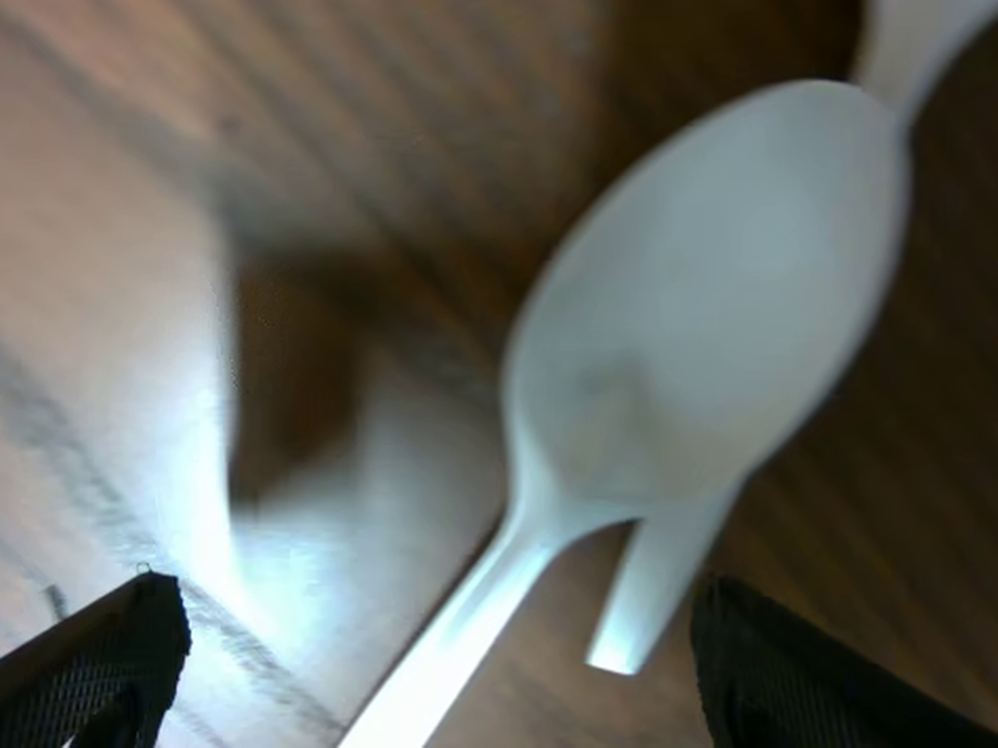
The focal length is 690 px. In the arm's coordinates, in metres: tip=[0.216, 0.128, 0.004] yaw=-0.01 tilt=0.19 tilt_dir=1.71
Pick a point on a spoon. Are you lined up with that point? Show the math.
Spoon: at (925, 24)
Where the gripper would land: (427, 548)
Error right in the picture ~ 0.062 m
Error up in the picture ~ 0.078 m
Picture right, in the arm's axes = (cos(yaw), sin(yaw)) = (cos(-0.01), sin(-0.01)) = (1.000, -0.010)
Picture up, in the arm's axes = (-sin(yaw), cos(yaw)) = (0.010, 1.000)
Move = error right * picture right + error up * picture up = 0.062 * (1.000, -0.010) + 0.078 * (0.010, 1.000) = (0.063, 0.077) m
Goal = tip + move = (0.216, 0.128) + (0.063, 0.077) = (0.279, 0.205) m
Distance to move = sqrt(0.063**2 + 0.077**2) = 0.099 m
Lined up (within 0.02 m)? 0.099 >= 0.02, so no
